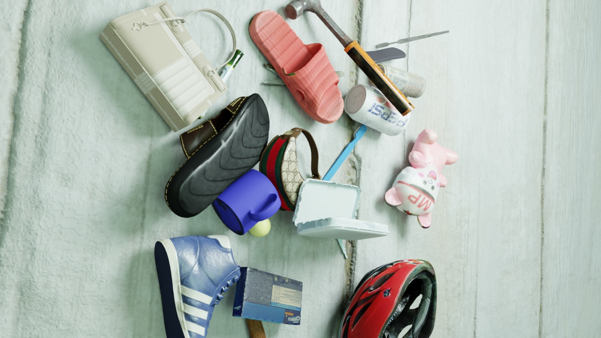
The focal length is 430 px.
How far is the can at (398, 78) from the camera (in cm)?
97.7
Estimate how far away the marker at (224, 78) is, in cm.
74.0
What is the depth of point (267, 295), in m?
0.75
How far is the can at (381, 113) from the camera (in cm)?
92.0
